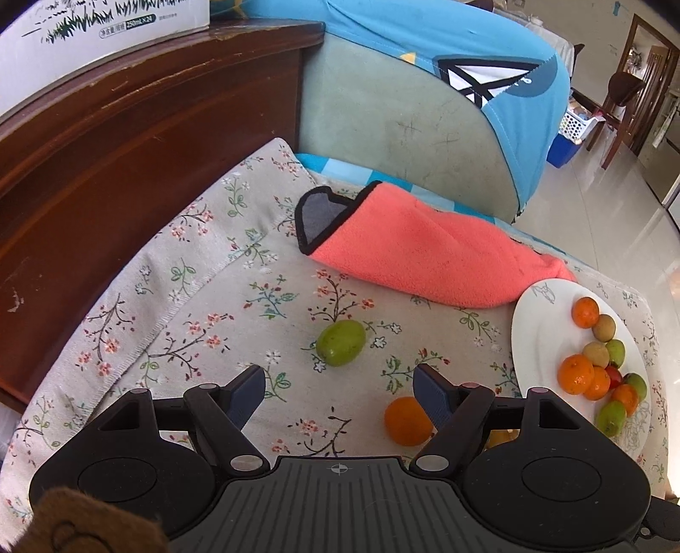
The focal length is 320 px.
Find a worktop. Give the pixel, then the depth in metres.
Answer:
(179, 298), 0.237 metres

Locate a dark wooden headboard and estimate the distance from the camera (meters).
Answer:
(128, 149), 0.173 meters

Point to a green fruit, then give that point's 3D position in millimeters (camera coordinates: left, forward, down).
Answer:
[341, 349], at (0, 205, 35)

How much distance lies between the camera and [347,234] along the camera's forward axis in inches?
10.14

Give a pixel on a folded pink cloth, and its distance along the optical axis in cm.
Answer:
(425, 255), 26.5 cm

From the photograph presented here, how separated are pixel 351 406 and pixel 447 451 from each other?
144 millimetres

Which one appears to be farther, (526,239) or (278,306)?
(526,239)

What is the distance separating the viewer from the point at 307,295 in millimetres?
254

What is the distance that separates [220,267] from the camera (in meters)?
0.266

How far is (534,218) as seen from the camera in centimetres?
97.5

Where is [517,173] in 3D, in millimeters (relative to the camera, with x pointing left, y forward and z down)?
(-210, 316, -144)

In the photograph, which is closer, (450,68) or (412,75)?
(450,68)

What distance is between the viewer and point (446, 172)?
36.5 centimetres

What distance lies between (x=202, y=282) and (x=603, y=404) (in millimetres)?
380

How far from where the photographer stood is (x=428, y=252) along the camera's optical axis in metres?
0.266

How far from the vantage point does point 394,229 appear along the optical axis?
273 mm

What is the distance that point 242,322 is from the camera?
23.2 centimetres

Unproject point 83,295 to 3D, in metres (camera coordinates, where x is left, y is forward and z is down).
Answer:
(0.199, 0.186, 0.001)

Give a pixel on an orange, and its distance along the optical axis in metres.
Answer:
(406, 421), 0.176 metres

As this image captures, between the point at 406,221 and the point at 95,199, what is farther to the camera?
the point at 406,221

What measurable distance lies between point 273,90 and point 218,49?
0.124 meters

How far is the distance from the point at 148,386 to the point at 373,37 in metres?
0.407
